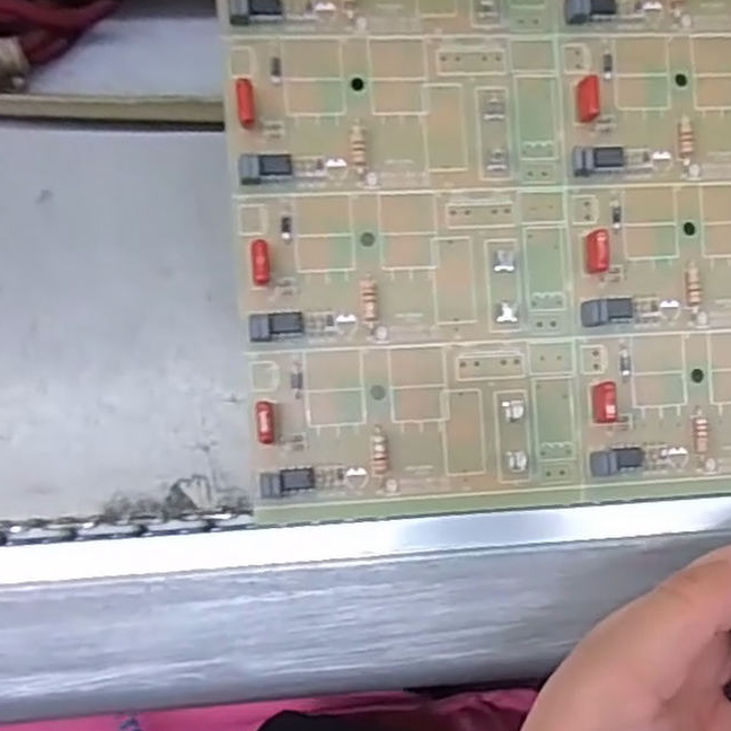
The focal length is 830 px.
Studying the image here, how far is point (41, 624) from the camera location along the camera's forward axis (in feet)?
0.77

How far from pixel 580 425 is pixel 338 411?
72 mm

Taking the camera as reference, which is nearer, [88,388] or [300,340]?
[300,340]

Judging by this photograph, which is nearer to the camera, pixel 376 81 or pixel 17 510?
pixel 376 81

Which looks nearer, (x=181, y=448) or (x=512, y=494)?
(x=512, y=494)

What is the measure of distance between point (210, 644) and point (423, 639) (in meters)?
0.06

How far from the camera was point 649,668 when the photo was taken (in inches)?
6.43

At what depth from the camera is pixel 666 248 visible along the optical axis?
24.5 centimetres

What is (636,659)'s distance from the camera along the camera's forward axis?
0.538ft

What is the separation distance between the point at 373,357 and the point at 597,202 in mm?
81

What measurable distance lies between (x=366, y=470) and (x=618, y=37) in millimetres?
149

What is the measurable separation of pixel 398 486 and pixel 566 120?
120 millimetres

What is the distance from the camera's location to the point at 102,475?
0.36m

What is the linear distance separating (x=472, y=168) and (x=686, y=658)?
0.15 metres

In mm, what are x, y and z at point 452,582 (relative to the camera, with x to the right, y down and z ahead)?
(25, 62, 231)

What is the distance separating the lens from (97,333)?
0.36 metres

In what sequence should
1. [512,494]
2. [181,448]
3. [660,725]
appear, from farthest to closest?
[181,448]
[512,494]
[660,725]

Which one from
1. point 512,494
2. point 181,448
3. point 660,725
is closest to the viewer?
point 660,725

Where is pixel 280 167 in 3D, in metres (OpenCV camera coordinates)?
(-0.022, -0.055, 0.253)

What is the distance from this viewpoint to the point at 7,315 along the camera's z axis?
0.36 metres

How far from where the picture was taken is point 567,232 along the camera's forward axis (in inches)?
9.75

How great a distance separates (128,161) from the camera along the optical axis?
0.36 meters

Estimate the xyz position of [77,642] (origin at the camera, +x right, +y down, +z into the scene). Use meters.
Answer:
(-0.075, 0.075, 0.234)
